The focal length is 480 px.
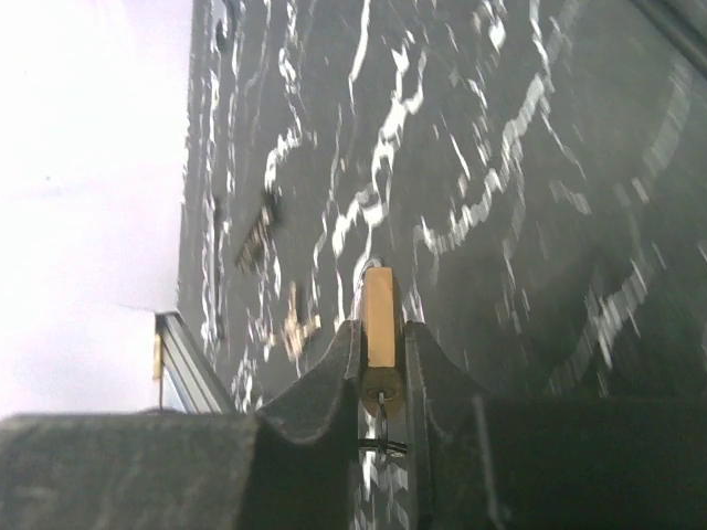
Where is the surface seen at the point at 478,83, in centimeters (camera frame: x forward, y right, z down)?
(17.5, 4.7, -6.8)

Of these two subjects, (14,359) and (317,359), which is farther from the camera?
(14,359)

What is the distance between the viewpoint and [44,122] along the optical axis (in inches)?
20.87

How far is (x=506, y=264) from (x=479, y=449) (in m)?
0.13

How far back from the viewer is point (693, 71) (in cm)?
11.4

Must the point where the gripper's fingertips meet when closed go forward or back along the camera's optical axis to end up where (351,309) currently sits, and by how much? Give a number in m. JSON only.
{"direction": "forward", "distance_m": 0.103}

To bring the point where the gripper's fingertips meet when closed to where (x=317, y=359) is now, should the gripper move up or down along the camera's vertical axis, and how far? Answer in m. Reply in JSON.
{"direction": "down", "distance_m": 0.037}

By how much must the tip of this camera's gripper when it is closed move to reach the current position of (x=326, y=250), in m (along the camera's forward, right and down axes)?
(0.127, -0.020, -0.028)

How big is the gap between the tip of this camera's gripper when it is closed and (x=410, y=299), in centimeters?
6.6

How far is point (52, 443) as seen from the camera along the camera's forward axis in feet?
0.11

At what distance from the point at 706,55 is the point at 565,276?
2.70 inches

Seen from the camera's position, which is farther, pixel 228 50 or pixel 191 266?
pixel 191 266

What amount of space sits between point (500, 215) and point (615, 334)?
57 mm

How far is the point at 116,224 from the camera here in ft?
1.95

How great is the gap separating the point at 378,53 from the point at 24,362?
1.905ft

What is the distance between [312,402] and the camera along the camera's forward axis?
0.08 meters

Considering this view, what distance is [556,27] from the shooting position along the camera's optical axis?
0.482 feet

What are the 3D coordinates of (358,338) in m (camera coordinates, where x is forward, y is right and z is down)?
(0.125, 0.002, 0.019)

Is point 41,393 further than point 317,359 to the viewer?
Yes

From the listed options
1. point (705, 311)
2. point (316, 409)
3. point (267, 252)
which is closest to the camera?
point (316, 409)

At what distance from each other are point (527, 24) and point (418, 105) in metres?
0.06

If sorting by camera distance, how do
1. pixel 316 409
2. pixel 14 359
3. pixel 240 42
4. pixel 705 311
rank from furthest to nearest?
pixel 14 359 > pixel 240 42 > pixel 705 311 > pixel 316 409

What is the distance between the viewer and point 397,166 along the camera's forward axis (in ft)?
0.72

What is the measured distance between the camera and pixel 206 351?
491 mm

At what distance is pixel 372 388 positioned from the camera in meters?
0.12

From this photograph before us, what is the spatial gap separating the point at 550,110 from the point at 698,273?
0.07 metres

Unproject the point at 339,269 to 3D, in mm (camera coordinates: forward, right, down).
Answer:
(265, -7, 3)
